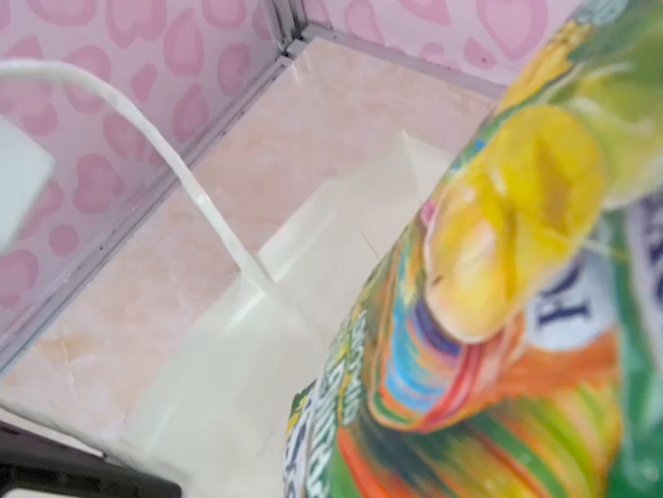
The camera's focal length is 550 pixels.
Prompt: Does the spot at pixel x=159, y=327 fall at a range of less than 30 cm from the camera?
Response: no

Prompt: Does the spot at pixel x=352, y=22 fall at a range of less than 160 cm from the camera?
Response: yes

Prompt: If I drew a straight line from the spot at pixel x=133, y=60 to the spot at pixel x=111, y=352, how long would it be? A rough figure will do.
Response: roughly 30 cm

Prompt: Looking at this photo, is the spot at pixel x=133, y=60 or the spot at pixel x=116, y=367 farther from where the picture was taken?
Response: the spot at pixel x=133, y=60

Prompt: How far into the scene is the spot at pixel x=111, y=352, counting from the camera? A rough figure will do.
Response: roughly 51 cm

